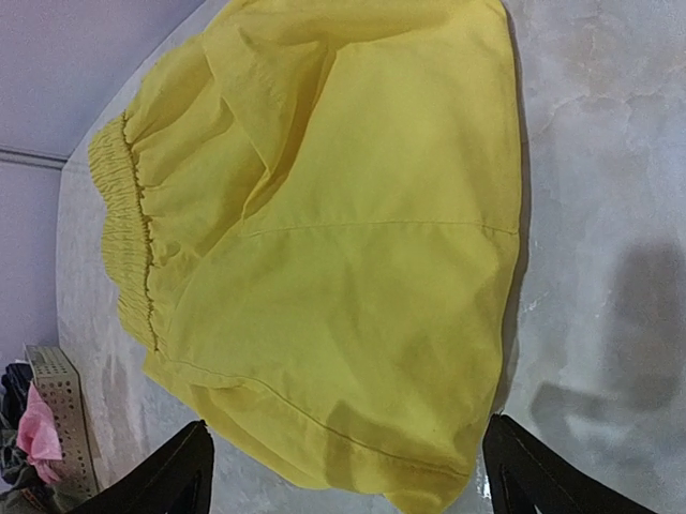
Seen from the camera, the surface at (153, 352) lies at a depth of 9.6 inches.
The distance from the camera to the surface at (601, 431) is 4.4 inches.
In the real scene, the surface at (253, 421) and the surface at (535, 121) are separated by 7.3 inches, point to point.
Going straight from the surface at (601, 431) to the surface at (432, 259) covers 4.0 inches.
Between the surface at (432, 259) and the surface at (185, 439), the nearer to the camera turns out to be the surface at (185, 439).
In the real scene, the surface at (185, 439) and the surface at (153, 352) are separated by 7.8 inches, point to point.
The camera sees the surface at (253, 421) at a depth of 6.3 inches.
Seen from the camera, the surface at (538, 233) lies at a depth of 5.3 inches.
